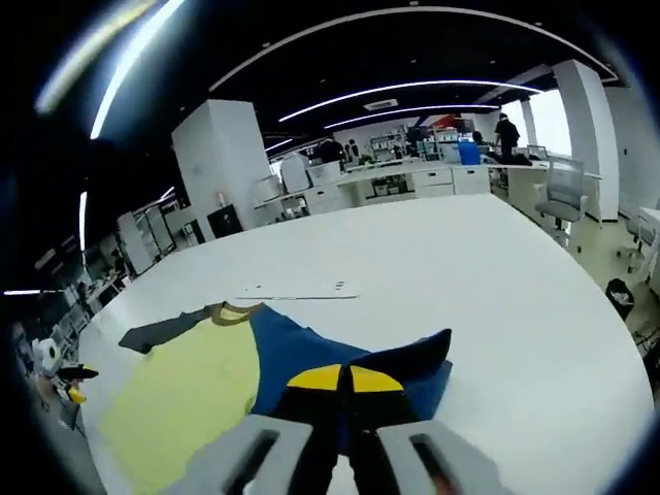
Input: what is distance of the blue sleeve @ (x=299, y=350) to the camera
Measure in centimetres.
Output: 26.7 centimetres
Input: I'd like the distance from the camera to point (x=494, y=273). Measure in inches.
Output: 11.6 inches
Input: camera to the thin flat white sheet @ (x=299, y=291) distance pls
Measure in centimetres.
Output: 40.5 centimetres
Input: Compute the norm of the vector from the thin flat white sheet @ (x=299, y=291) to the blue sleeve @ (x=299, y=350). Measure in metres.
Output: 0.152 metres
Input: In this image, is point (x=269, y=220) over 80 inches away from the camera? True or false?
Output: true
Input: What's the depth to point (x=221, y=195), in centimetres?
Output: 250.6 centimetres
